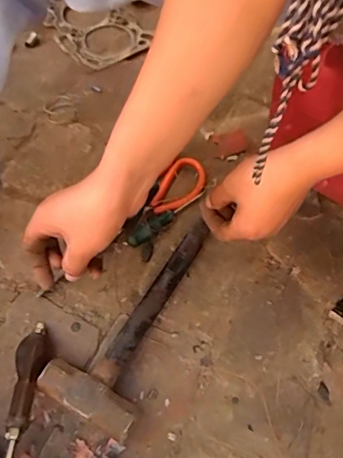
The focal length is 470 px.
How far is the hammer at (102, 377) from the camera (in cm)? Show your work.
Opposite edges: (200, 219), (77, 415)
Actual span parallel to the image plane: about 25.0 cm
Span in pixels = sqrt((200 - 77)^2 + (415 - 219)^2) = 231 px
Distance = focal length * actual span / span in pixels = 470 * 25.0 / 231 = 50.9 cm
